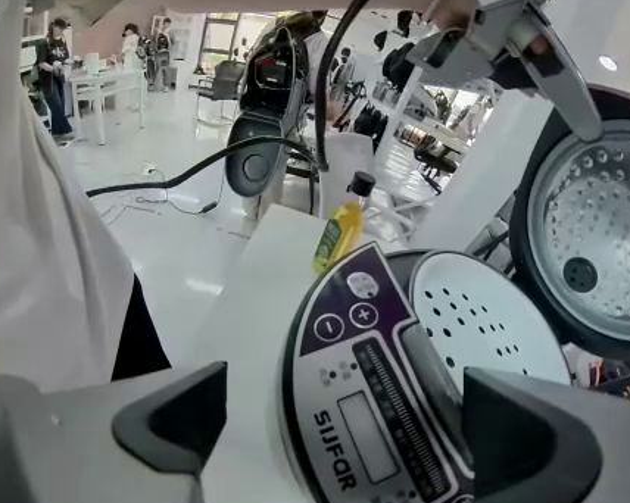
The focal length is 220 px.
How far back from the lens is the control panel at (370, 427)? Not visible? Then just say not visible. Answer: 3.0 inches
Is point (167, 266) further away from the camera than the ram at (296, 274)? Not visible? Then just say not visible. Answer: not visible
